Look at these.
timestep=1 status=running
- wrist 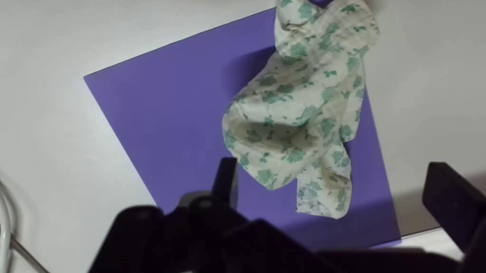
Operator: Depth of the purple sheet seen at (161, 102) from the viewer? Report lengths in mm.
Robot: approximately 354 mm
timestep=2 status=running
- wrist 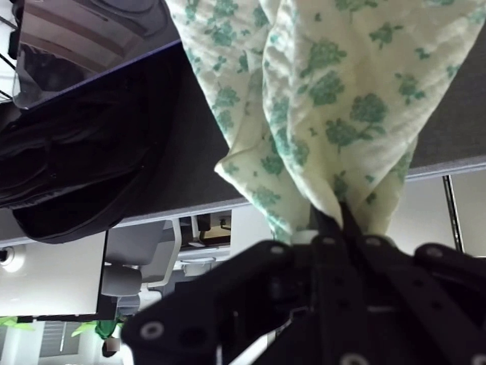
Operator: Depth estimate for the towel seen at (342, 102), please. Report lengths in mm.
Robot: approximately 156 mm
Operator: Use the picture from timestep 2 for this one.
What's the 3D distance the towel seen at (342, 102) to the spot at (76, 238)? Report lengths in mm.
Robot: approximately 572 mm
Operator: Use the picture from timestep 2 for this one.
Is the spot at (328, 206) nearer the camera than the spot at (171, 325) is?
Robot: no
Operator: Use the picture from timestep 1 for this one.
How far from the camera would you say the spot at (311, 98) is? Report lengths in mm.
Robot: approximately 276 mm
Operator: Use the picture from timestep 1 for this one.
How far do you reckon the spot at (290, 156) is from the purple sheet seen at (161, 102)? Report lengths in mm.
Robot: approximately 151 mm
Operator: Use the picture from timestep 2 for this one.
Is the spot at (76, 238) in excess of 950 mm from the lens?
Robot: no
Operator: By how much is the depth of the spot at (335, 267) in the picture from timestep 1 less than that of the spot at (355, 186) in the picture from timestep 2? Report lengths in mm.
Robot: 81 mm
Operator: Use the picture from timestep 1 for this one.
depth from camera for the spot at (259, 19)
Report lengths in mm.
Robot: approximately 322 mm
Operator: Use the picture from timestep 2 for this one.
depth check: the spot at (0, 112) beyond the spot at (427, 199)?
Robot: yes
